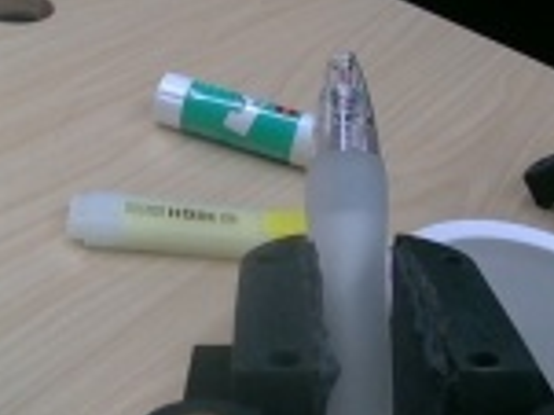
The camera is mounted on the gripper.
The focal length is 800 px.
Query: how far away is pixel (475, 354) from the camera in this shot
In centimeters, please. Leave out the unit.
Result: 7.5
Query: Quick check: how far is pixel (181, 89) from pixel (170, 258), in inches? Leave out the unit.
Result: 3.9
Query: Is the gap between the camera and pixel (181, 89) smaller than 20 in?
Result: Yes
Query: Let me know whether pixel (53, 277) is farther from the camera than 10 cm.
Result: Yes
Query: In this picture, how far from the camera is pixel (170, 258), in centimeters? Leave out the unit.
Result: 32.9
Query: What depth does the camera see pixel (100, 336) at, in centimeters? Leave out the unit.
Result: 28.9
